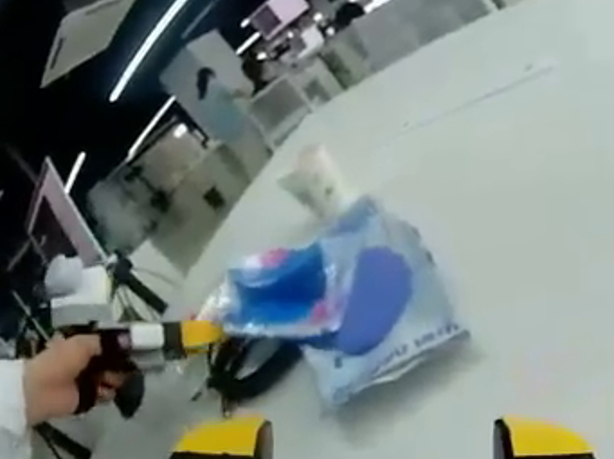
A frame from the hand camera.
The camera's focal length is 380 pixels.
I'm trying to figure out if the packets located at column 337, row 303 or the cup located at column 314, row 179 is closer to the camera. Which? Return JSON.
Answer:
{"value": "packets"}
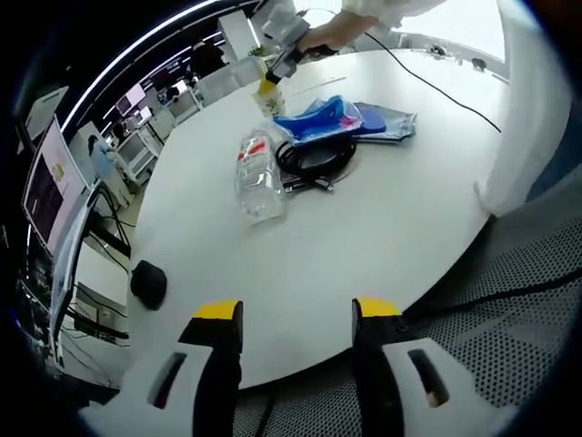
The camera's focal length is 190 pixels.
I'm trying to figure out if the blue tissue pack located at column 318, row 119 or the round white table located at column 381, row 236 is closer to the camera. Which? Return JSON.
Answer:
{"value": "round white table"}
